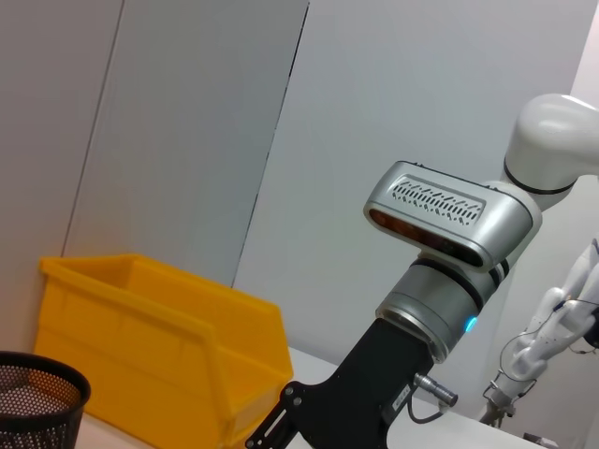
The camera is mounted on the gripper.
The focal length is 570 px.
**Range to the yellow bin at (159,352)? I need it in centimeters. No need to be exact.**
47 cm

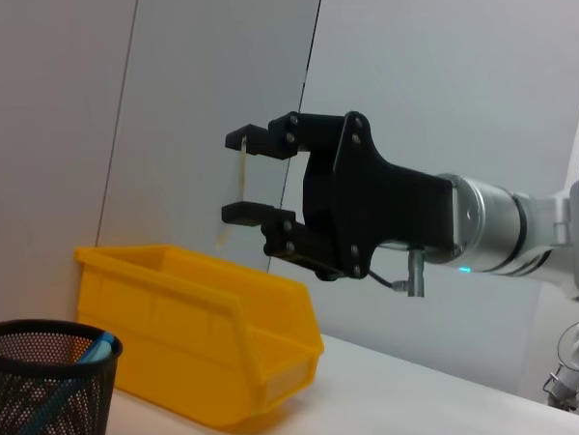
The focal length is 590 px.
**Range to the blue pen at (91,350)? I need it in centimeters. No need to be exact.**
36 cm

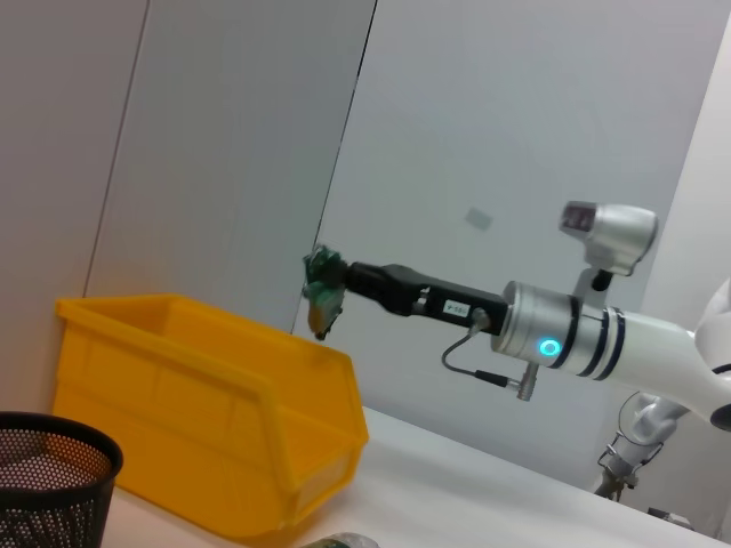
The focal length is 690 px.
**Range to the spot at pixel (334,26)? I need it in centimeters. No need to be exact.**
78 cm

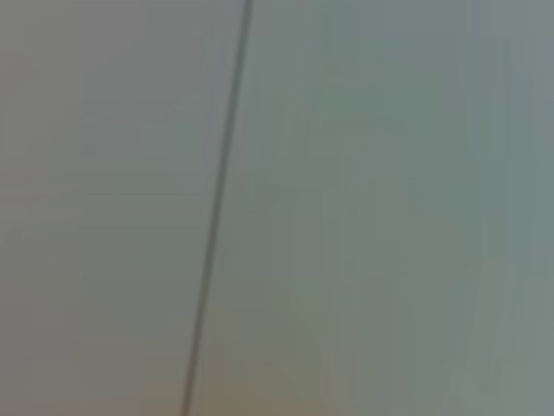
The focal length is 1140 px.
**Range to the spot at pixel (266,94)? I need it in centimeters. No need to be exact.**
47 cm

